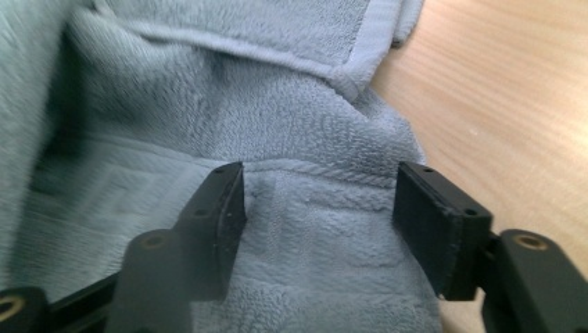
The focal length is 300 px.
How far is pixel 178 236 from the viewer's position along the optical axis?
0.066 m

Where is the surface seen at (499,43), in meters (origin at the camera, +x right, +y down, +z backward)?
(0.109, -0.065, -0.157)

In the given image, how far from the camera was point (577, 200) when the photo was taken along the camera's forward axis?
111 millimetres

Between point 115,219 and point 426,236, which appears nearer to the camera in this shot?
point 426,236

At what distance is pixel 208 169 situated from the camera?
0.123m

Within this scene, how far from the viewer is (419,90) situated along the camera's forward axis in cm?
14.7

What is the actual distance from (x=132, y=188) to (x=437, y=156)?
126 mm

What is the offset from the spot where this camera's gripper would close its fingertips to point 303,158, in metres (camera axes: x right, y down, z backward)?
(-0.005, -0.009, -0.001)

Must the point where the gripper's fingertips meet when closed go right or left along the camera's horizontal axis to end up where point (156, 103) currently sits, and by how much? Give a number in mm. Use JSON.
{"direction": "left", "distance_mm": 66}

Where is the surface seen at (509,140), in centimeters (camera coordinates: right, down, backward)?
(9.2, -1.1, -12.7)

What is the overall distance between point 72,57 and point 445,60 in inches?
6.65

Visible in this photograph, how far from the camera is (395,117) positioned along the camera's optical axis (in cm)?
12.5

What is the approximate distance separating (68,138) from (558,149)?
0.207 m

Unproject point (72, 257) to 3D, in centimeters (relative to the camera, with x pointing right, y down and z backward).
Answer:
(-7.3, 3.0, -9.9)

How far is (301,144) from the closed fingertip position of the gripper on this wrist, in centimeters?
1.6

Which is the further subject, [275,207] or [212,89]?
[212,89]

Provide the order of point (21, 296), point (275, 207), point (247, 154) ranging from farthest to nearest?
point (247, 154)
point (275, 207)
point (21, 296)

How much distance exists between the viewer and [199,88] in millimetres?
126

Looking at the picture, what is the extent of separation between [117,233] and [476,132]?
149 mm

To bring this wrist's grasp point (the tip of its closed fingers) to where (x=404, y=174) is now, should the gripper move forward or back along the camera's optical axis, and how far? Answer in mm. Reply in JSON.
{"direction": "back", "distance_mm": 24}

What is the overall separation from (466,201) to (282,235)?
0.175 ft

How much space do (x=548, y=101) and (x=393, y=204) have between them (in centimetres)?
9.9

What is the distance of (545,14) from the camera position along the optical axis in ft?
0.542

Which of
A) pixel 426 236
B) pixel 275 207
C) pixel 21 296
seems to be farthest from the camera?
pixel 275 207

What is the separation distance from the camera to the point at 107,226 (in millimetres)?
107

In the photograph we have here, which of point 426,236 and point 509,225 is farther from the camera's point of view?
point 509,225

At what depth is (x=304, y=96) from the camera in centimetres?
12.0
